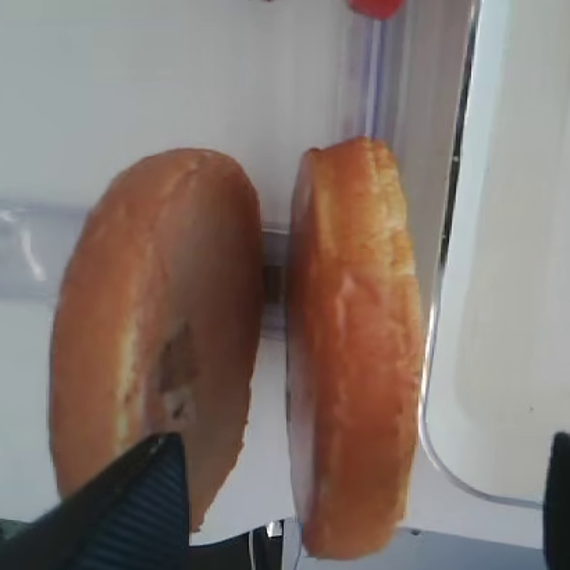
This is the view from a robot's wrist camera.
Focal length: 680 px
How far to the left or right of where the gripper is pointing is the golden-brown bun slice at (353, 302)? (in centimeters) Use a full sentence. In the left-right direction, the golden-brown bun slice at (353, 302) is displaced from the claw by 0.2 centimetres to the left.
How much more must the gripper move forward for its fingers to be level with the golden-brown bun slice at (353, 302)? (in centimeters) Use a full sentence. Depth-wise, along the approach, the golden-brown bun slice at (353, 302) lies in front of the fingers by 0.9 centimetres.
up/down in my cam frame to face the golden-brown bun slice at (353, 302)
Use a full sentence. In the wrist camera image, pointing straight at the golden-brown bun slice at (353, 302) requires the gripper to move up.
